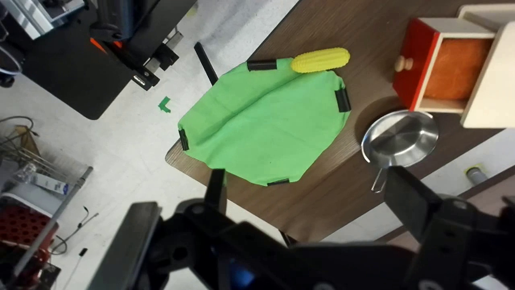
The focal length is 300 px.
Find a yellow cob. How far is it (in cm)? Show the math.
Pixel: (324, 59)
Edges: (290, 65), (349, 55)
Size in pixels = √((349 − 290)² + (65 − 55)²) = 60 px
True size ≈ 9.4 cm
Depth = focal length × true size / size in pixels = 300 × 9.4 / 60 = 47.0 cm
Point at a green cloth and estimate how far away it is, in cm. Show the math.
Pixel: (262, 125)
Edges: (220, 77), (314, 161)
Size in pixels = √((314 − 220)² + (161 − 77)²) = 126 px
True size ≈ 25.8 cm
Depth = focal length × true size / size in pixels = 300 × 25.8 / 126 = 61.4 cm
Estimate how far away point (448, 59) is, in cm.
32.8
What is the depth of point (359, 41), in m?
0.475
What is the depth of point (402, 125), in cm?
56.2
